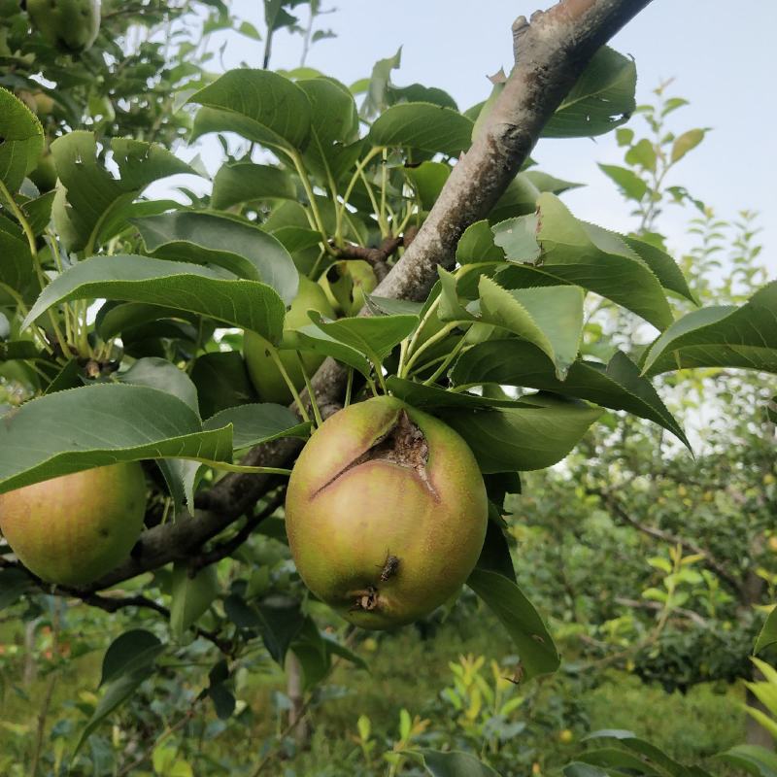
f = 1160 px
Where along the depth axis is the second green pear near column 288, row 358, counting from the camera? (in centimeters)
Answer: 51.0 centimeters
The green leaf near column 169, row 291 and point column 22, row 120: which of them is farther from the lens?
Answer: Point column 22, row 120
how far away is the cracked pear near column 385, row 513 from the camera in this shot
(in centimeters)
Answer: 38.0 centimeters
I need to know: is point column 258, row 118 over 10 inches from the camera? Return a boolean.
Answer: True
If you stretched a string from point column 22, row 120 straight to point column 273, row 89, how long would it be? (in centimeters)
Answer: 10.1 centimeters
